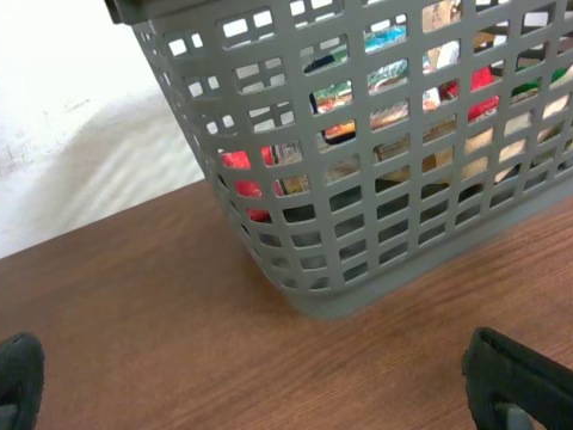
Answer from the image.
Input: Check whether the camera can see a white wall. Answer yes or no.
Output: yes
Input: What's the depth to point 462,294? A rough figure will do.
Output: It's about 13 inches away.
